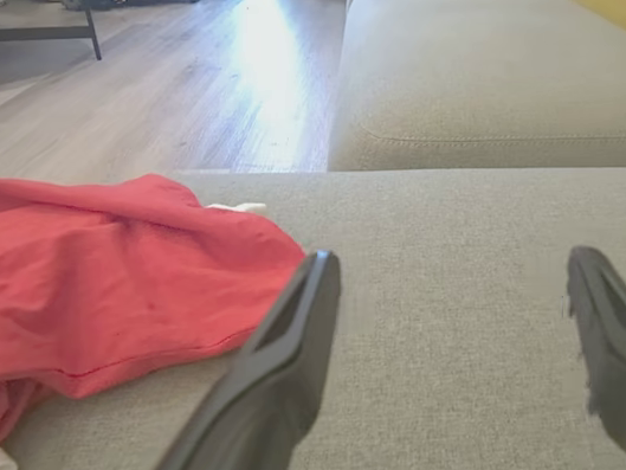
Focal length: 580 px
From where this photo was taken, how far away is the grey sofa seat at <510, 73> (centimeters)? Close to 71 centimeters.
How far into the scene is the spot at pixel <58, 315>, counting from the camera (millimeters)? Looks like 282 millimeters.
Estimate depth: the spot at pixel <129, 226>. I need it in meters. Approximately 0.33 meters.
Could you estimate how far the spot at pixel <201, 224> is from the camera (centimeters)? It's about 32 centimeters away.
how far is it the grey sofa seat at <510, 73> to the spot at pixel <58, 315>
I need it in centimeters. Straight line: 61 centimeters.
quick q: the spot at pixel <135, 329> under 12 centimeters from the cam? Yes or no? no
